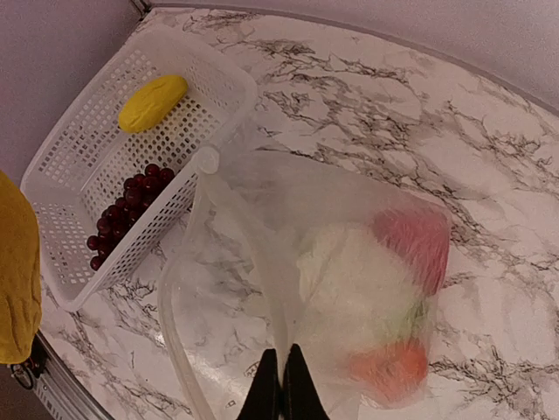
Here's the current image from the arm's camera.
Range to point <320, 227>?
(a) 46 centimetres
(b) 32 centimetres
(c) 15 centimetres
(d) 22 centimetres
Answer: b
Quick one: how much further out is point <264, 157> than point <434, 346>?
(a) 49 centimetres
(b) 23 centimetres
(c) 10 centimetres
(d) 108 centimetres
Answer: c
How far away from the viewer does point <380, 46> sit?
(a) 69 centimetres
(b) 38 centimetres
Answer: b
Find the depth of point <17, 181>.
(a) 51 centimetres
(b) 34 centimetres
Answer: a
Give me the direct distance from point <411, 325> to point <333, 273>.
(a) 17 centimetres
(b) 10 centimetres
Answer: b
